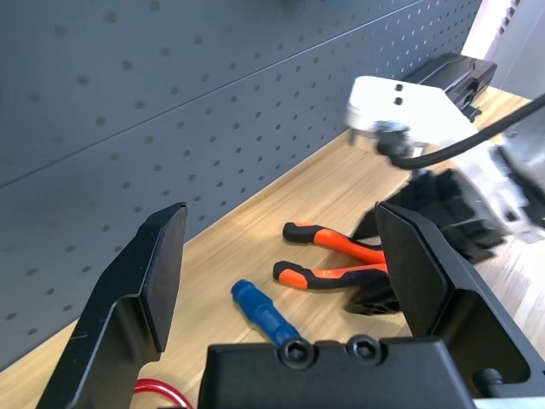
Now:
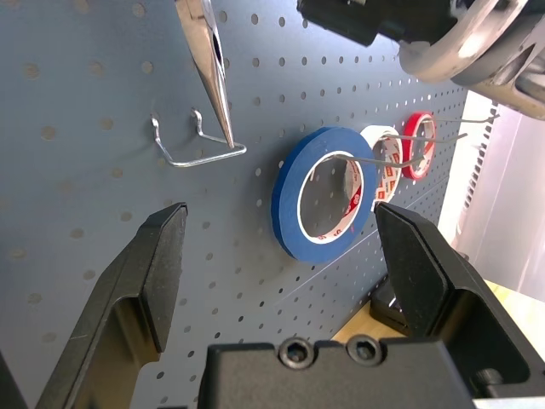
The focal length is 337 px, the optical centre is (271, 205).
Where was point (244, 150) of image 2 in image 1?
out of view
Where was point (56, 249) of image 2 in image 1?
out of view
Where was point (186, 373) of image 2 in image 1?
[170, 120]
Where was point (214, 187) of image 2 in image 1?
out of view
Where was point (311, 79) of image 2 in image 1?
out of view
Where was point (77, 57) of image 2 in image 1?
out of view
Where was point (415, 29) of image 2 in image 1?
out of view
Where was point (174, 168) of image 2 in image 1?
out of view
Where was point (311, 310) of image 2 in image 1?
[315, 90]
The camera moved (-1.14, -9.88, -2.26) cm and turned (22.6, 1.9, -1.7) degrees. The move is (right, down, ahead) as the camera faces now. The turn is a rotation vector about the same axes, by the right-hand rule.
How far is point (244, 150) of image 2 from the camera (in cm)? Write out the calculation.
Same point in image 1: out of view, so can't triangulate
Estimated depth ≈ 24.0 cm
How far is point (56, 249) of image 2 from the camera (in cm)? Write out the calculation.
Same point in image 1: out of view, so can't triangulate
Estimated depth ≈ 16.6 cm
